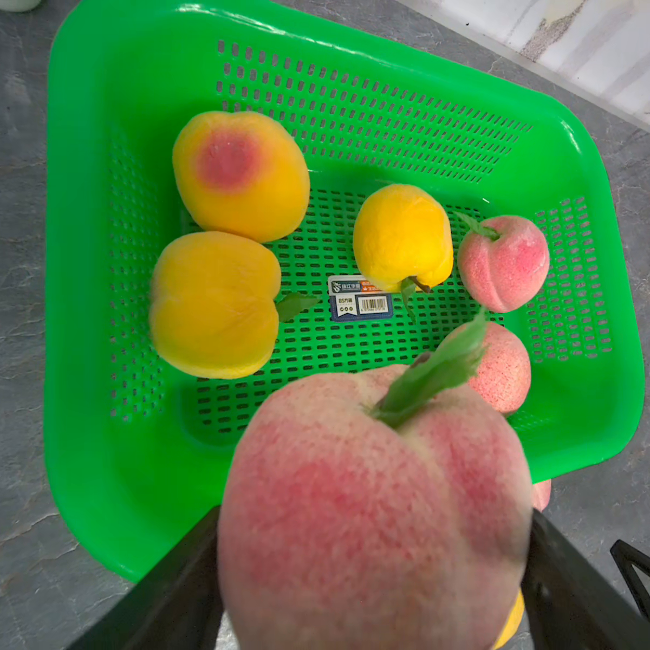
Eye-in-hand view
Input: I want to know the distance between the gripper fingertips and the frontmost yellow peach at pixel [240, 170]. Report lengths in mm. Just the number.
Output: 177
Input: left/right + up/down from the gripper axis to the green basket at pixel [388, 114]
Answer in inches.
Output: right 0.5 and up 3.7
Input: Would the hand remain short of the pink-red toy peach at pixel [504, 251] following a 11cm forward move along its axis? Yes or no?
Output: Yes.
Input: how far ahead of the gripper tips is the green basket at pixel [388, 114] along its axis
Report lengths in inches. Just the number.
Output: 9.3
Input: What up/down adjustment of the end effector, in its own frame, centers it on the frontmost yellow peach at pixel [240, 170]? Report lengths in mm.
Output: up 68
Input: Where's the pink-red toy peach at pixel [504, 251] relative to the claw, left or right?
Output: right
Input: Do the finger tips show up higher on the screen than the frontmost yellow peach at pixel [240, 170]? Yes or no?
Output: No.
